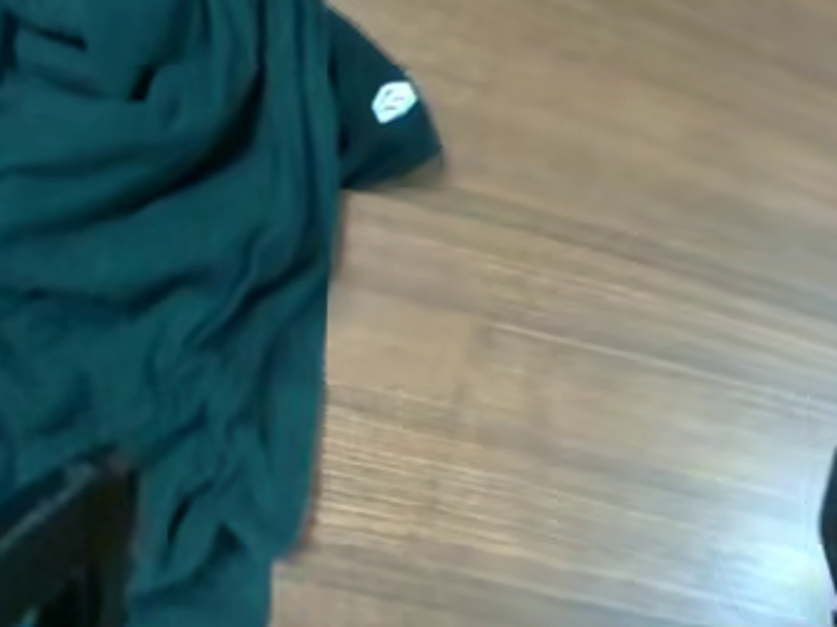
Question: Are my finger tips less than 17 cm off from the small white logo at (x=401, y=101)?
[A] No
[B] Yes
Answer: [A]

